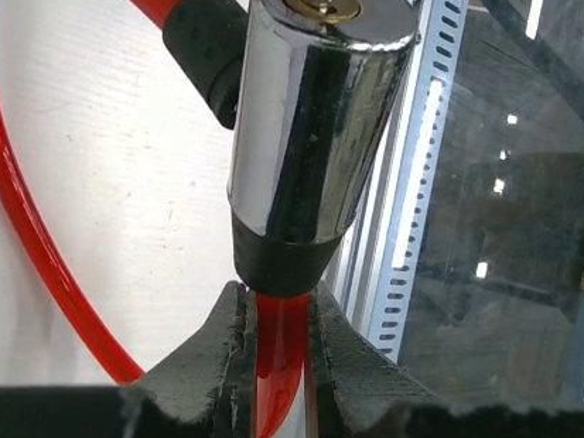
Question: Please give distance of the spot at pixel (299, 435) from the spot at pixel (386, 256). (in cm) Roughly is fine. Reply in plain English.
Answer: The direct distance between the spot at pixel (299, 435) and the spot at pixel (386, 256) works out to 14cm.

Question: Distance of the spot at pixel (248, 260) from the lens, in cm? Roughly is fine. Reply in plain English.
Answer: In this image, the depth of the spot at pixel (248, 260) is roughly 11cm.

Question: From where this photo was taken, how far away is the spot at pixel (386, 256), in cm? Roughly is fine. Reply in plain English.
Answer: Seen from the camera, the spot at pixel (386, 256) lies at a depth of 40cm.

